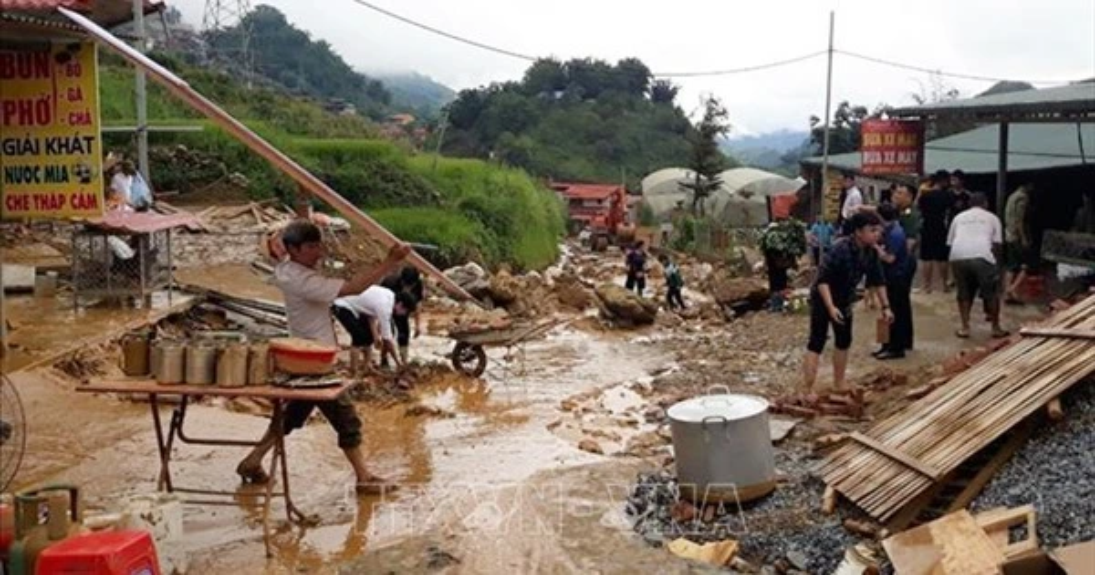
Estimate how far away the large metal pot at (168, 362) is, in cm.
691.0
